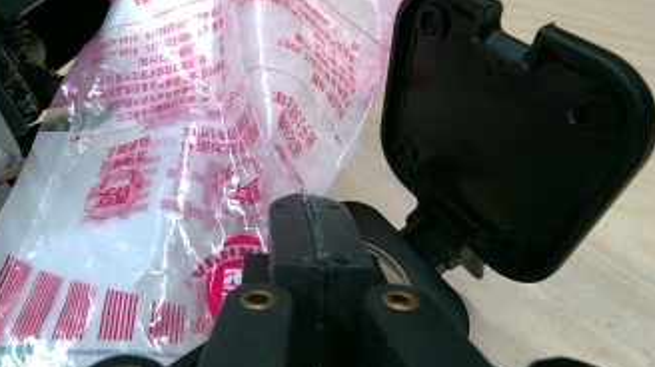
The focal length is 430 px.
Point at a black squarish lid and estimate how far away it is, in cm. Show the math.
Pixel: (512, 122)
Opposite edges: (396, 35), (610, 205)
Span in pixels = √((610 − 396)² + (205 − 35)²) = 273 px
Physical span ≈ 7.3 cm
Distance from the camera = focal length × physical span ÷ span in pixels = 430 × 7.3 ÷ 273 = 11.5 cm
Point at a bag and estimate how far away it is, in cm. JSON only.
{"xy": [174, 182], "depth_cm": 13.0}
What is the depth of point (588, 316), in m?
0.20
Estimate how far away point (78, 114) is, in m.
0.15
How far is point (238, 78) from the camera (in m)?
0.15
